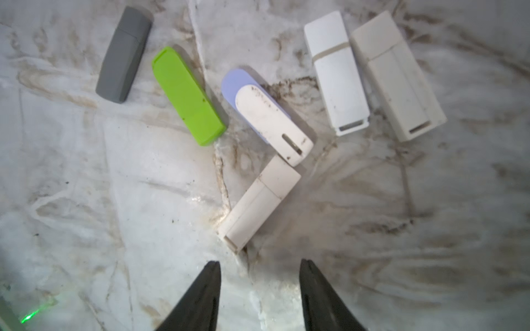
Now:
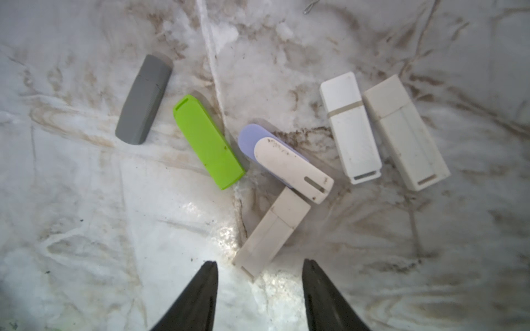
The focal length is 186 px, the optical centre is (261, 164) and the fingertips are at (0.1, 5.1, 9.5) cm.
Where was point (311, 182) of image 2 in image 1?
[288, 140]
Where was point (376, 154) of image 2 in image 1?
[363, 101]
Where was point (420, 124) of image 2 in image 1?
[413, 66]
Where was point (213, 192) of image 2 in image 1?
[194, 151]
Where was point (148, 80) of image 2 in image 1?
[126, 33]
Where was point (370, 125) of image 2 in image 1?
[358, 69]
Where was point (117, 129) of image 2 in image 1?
[97, 86]
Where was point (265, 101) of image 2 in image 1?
[246, 51]
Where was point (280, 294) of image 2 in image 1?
[262, 257]
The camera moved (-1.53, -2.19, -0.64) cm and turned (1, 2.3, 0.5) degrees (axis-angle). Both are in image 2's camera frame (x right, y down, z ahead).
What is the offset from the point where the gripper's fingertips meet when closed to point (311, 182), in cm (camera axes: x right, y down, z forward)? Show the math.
Match in image 1: (288, 140)
Lens distortion: small, but non-square pixels can throw off triangulation
Depth by eye ≈ 10.1 cm
Right of the camera = (x - centre x) * depth / focal length = (311 - 261) * 10.1 / 186 = 2.7 cm
Down from the camera = (y - centre y) * depth / focal length = (182 - 164) * 10.1 / 186 = 1.0 cm
From the fingertips = (right, down, depth) - fingertips = (2.7, 1.0, 10.1) - (0.1, 5.1, 9.5) = (2.6, -4.1, 0.6) cm
Between the fingers? no
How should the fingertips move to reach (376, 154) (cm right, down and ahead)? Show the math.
Match in image 1: (363, 101)
Lens distortion: small
Corrected for the turn = (363, 101) rotated by (-1, -2.3, -0.5) degrees = (352, 105)
Disparity in y = 105 - 154 = -49 px
Pixels from centre = 105 - 164 = -59 px
Depth = (focal length * move down - pixels from centre * move ahead) / disparity = (186 * (-2.19) - (-59) * (-0.64)) / (-49) = (-407.34 - 37.76) / (-49) = -445.1 / (-49) = 9.1 cm
Right of the camera = (x - centre x) * depth / focal length = (376 - 261) * 9.1 / 186 = 5.6 cm
Down from the camera = (y - centre y) * depth / focal length = (154 - 164) * 9.1 / 186 = -0.5 cm
From the fingertips = (right, down, depth) - fingertips = (5.6, -0.5, 9.1) - (0.1, 5.1, 9.5) = (5.5, -5.6, -0.4) cm
Between the fingers? no
